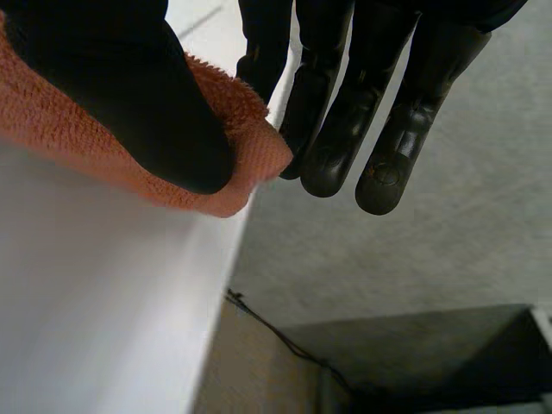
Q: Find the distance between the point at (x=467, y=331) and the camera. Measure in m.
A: 1.14m from the camera.
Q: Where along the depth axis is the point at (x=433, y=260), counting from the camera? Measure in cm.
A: It's 94cm away.
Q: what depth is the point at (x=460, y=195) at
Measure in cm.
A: It's roughly 78cm from the lens.
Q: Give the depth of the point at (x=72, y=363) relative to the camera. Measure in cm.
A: Roughly 16cm.
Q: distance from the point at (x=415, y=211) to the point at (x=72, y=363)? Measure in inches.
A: They're about 32in apart.
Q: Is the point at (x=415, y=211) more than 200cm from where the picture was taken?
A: no
